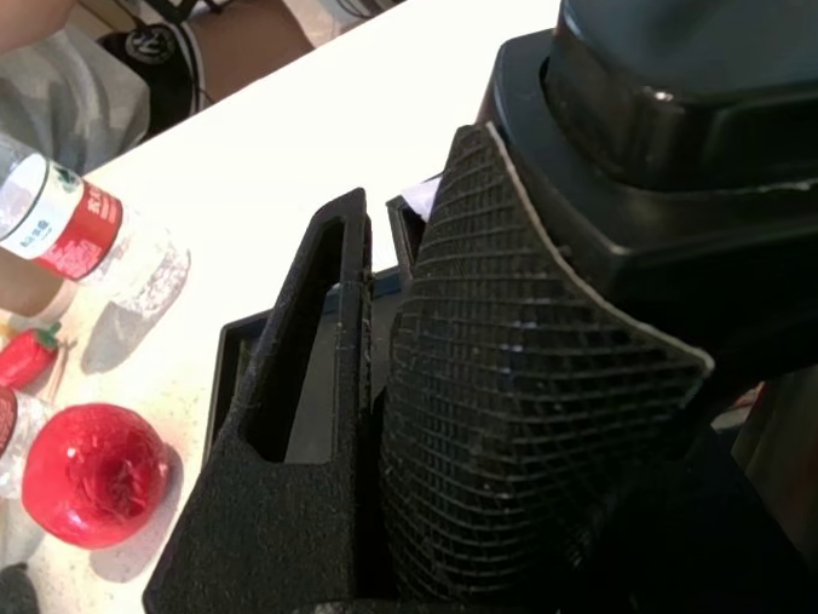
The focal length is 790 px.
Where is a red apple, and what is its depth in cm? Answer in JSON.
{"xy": [93, 475], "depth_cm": 42.2}
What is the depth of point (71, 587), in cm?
48.0
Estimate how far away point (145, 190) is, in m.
0.659
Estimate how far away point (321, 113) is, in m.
0.543
